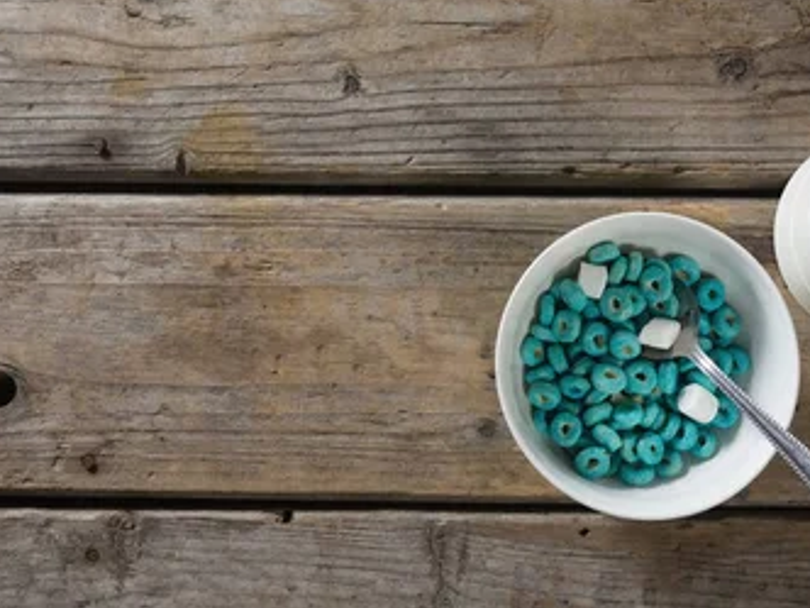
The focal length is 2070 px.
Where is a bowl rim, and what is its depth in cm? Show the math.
Pixel: (772, 318)
Opposite edges: (508, 428), (789, 311)
Apparent size = √((789 − 508)² + (428 − 311)²) = 304 px
Actual size ≈ 14.5 cm
Depth = focal length × actual size ÷ apparent size = 2070 × 14.5 ÷ 304 = 98.7 cm
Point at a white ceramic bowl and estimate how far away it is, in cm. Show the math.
Pixel: (755, 338)
Opposite edges: (650, 518), (672, 216)
Apparent size = √((672 − 650)² + (518 − 216)²) = 303 px
Actual size ≈ 14.6 cm
Depth = focal length × actual size ÷ apparent size = 2070 × 14.6 ÷ 303 = 99.7 cm
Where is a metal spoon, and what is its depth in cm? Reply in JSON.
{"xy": [777, 435], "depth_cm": 97.2}
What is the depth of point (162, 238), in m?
1.06
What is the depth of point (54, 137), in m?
1.07
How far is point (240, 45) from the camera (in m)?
1.07
